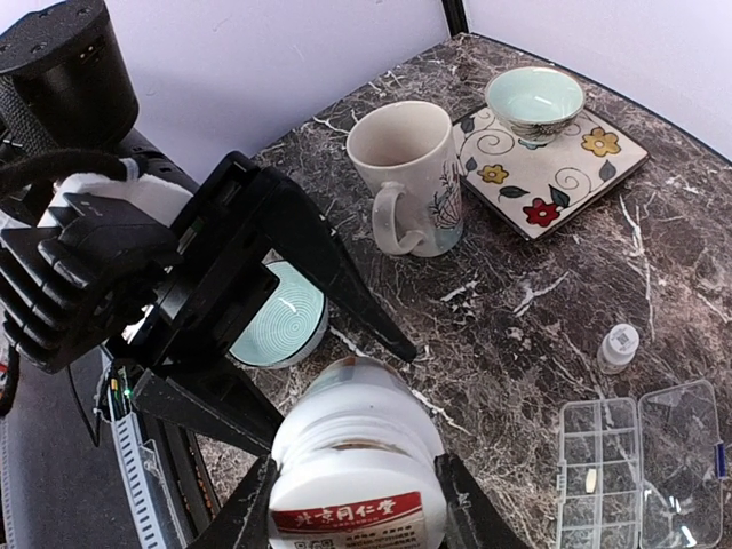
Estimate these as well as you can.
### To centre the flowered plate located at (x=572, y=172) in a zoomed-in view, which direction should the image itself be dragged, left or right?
left

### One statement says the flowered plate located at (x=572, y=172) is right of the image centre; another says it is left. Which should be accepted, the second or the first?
the first

